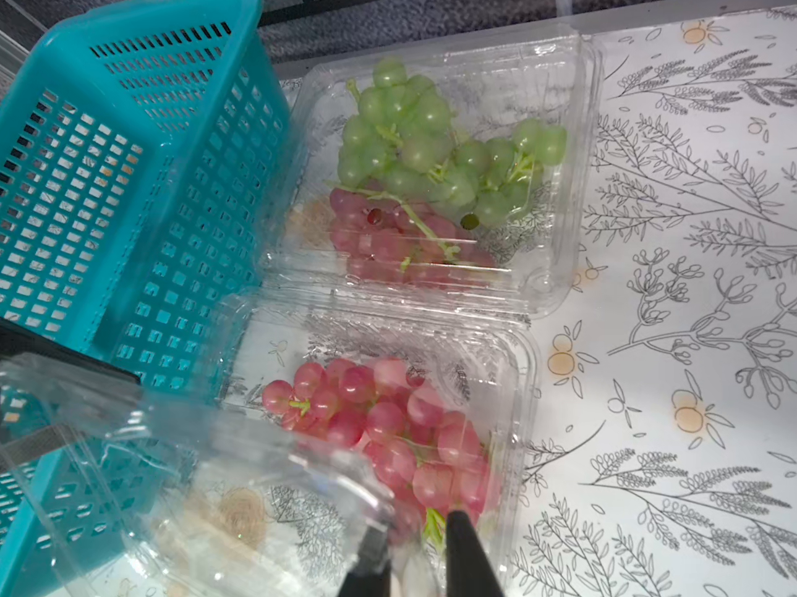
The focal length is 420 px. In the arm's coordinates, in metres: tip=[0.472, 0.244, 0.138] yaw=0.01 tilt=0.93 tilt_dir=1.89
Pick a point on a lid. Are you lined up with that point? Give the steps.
Lid: at (437, 159)
Where the gripper would land if it went straight down: (513, 513)
Error right in the picture: about -0.016 m
Error up in the picture: about 0.163 m
Picture right, in the arm's axes = (cos(yaw), sin(yaw)) = (cos(0.01), sin(0.01)) = (1.000, 0.010)
Picture up, in the arm's axes = (-sin(yaw), cos(yaw)) = (-0.010, 1.000)
Move = error right * picture right + error up * picture up = -0.016 * (1.000, 0.010) + 0.163 * (-0.010, 1.000) = (-0.018, 0.163) m
Goal = tip + move = (0.472, 0.244) + (-0.018, 0.163) = (0.454, 0.407) m
Length of the move = sqrt((-0.018)^2 + 0.163^2) = 0.164 m
Lined up (within 0.02 m)? 0.164 >= 0.02, so no
